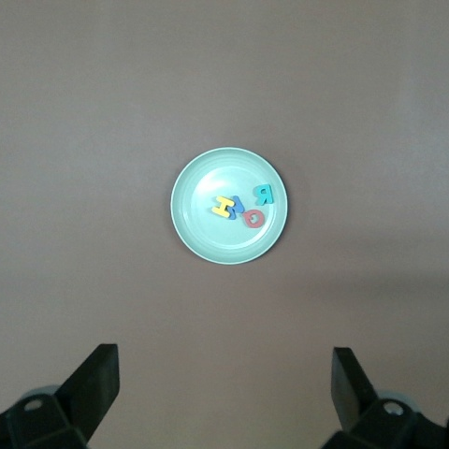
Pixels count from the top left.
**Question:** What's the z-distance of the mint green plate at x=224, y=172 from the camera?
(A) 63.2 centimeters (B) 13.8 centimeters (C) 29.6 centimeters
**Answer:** A

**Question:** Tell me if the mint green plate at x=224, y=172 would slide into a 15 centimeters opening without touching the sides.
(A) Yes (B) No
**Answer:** B

